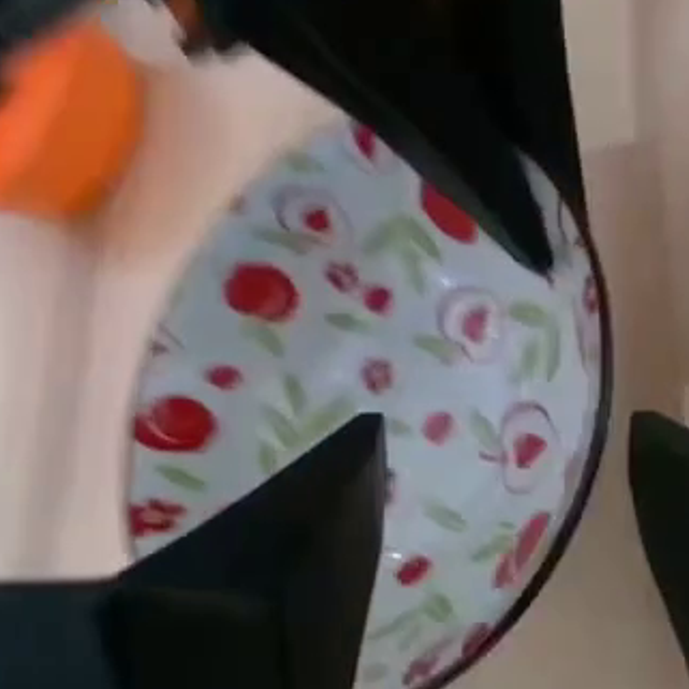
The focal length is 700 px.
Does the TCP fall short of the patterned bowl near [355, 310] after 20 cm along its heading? no
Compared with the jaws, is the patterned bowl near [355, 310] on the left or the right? left
